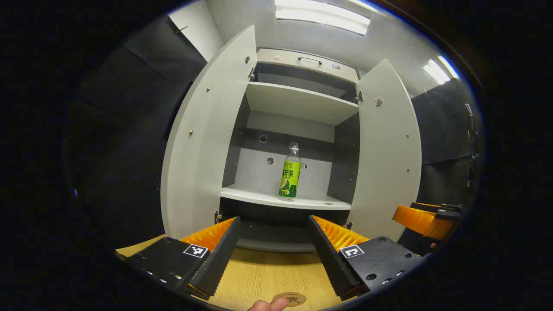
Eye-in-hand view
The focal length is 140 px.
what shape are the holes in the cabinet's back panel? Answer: They're round.
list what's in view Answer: open cabinet, bottle, gripper jaws, fingertips, ceiling lights
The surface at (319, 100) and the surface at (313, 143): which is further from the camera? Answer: The surface at (313, 143)
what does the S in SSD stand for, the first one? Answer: solid
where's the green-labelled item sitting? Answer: It's standing on a shelf inside the open white cabinet.
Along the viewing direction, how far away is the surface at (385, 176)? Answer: 292 millimeters
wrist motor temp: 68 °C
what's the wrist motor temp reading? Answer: 68 °C
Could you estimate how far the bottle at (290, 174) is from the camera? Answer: 430 millimeters
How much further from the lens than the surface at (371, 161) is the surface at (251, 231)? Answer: 113 millimeters
